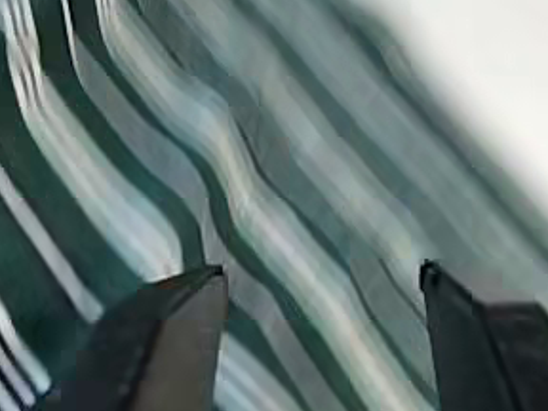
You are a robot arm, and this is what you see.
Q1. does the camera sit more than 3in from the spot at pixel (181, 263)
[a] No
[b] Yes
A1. [b]

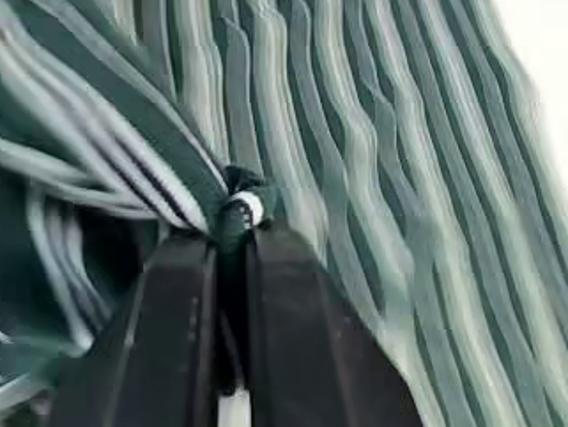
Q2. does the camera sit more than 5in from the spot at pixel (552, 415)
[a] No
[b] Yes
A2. [b]

